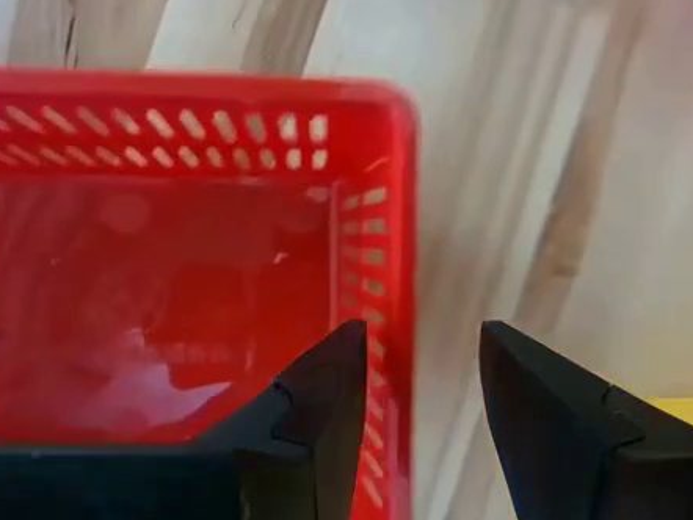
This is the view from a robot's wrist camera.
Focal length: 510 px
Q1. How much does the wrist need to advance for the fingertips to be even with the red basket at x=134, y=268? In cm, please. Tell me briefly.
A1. Close to 4.1 centimetres.

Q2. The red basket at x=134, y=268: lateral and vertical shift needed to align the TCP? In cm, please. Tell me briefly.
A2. Approximately 8.4 centimetres to the left and 0.2 centimetres up.

